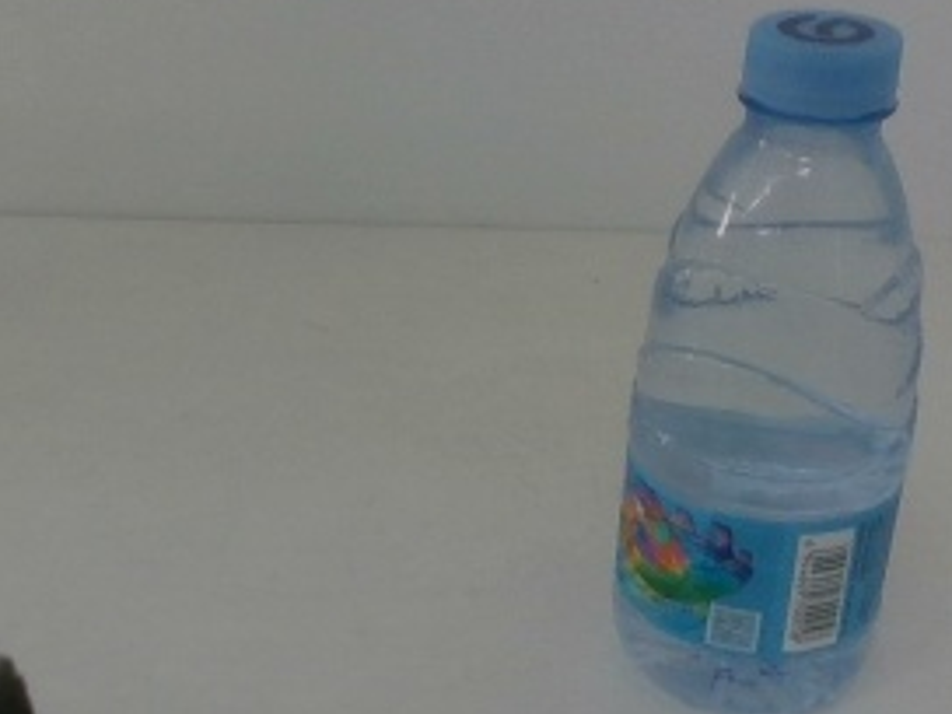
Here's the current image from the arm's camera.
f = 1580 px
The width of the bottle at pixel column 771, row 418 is 6 cm.
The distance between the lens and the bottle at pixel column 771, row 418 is 34 cm.
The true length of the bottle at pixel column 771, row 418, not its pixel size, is 16 cm.
